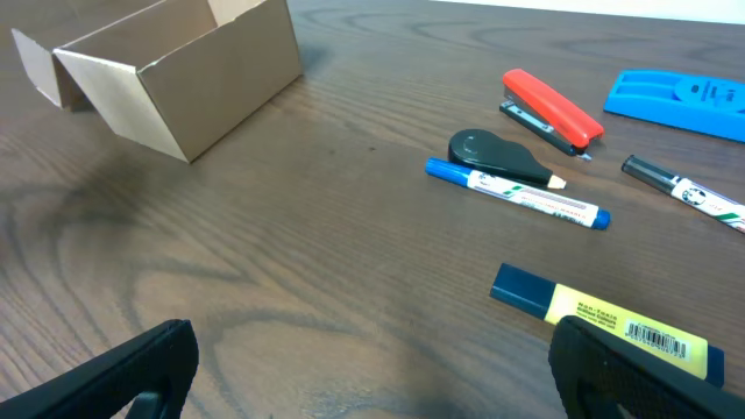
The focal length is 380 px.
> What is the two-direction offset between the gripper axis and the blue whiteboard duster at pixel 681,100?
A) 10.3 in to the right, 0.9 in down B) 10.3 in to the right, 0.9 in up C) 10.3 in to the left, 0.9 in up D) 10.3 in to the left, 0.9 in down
B
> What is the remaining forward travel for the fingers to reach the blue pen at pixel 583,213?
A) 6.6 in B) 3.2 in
A
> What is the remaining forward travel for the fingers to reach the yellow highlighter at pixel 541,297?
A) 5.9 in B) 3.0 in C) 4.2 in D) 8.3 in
C
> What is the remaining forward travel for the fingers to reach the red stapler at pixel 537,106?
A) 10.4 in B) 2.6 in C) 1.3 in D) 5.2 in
A
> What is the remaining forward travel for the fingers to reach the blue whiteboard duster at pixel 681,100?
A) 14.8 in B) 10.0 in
B
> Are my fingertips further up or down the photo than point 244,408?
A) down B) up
B
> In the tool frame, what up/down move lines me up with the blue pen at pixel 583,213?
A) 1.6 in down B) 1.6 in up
A
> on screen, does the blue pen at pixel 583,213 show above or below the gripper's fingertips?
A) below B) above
B
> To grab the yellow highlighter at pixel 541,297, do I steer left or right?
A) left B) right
B
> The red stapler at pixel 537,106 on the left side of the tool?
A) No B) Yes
A
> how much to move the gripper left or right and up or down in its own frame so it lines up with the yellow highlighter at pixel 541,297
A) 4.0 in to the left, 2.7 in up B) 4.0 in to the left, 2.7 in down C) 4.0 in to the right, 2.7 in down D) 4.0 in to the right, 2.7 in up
C
